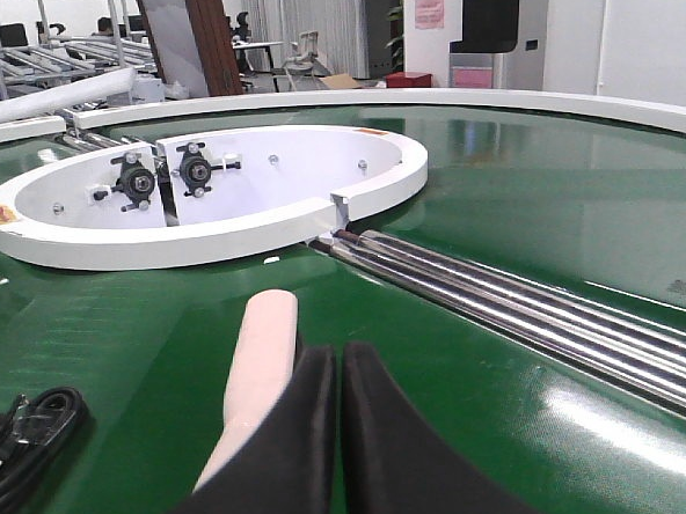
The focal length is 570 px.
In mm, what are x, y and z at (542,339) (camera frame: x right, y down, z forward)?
(153, 63, 446)

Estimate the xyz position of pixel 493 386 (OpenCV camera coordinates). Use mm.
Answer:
(103, 88, 398)

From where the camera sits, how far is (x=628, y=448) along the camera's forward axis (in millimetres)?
337

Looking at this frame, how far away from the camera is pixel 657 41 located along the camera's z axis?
2.98 meters

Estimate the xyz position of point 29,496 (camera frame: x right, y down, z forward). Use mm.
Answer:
(-180, 138, 333)

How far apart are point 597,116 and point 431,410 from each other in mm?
1034

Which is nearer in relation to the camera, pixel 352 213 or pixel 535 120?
pixel 352 213

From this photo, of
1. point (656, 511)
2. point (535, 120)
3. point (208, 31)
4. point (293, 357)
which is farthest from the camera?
point (208, 31)

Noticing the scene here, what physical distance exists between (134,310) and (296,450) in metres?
0.49

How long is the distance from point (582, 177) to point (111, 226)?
770 millimetres

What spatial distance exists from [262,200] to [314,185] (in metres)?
0.11

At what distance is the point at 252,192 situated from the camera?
1.15m

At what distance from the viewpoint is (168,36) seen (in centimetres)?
210.6

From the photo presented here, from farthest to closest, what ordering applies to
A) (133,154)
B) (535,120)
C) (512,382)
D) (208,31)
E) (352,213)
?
(208,31) > (535,120) > (133,154) > (352,213) > (512,382)

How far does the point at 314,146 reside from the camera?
1101 mm

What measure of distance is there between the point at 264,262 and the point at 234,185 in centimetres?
55.7

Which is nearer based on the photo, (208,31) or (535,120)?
(535,120)

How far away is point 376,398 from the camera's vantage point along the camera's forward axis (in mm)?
93

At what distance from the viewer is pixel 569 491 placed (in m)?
0.31

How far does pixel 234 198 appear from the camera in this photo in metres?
1.14

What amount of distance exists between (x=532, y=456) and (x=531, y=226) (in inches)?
15.24

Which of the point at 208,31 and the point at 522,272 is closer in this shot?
the point at 522,272

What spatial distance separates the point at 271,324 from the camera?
37.9 centimetres
